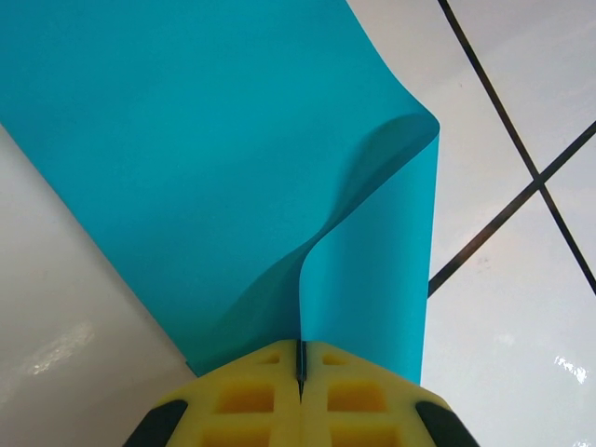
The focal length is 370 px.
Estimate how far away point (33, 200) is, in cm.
7.9
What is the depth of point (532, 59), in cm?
13.9
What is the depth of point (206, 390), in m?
0.068
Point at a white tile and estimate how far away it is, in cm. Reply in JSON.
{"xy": [509, 351], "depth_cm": 12.4}
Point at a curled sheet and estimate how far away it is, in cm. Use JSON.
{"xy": [235, 146], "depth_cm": 9.5}
